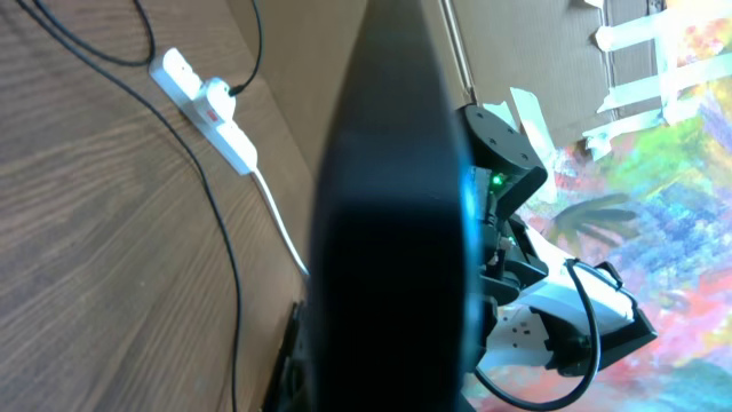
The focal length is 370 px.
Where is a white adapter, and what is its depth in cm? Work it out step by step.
Location: (201, 98)
Endpoints: (163, 53), (256, 154)
Size in pixels = sqrt((256 - 163)**2 + (154 - 53)**2) = 137 px
Physical size ~ 20.0 cm
Distance from the camera = focal length * physical size / size in pixels = 370 * 20.0 / 137 = 54.0 cm
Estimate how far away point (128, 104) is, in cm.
41.7
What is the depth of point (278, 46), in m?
0.829
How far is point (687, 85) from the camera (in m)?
0.841
